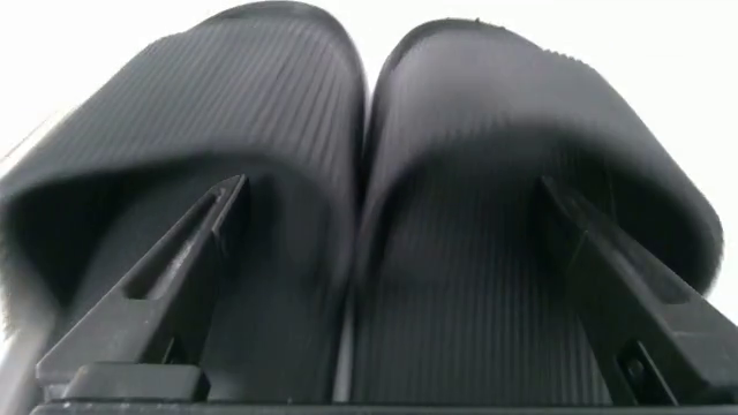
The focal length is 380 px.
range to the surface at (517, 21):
18.7 cm
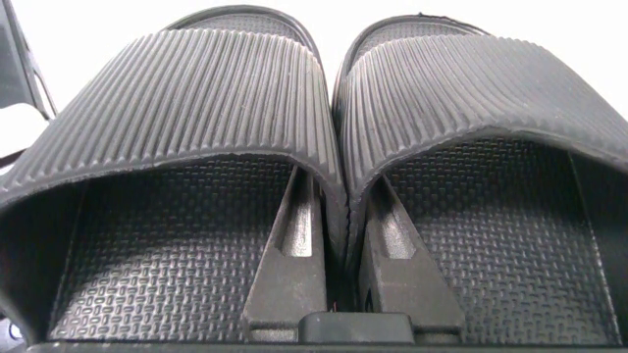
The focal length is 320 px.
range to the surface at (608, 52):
37.1 cm
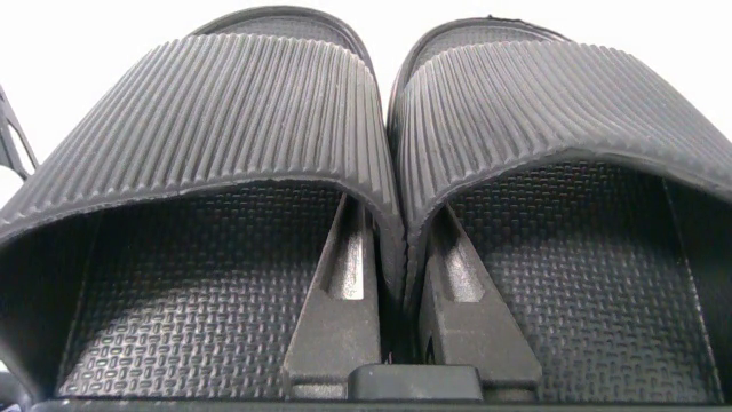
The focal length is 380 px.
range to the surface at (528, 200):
11.6 cm
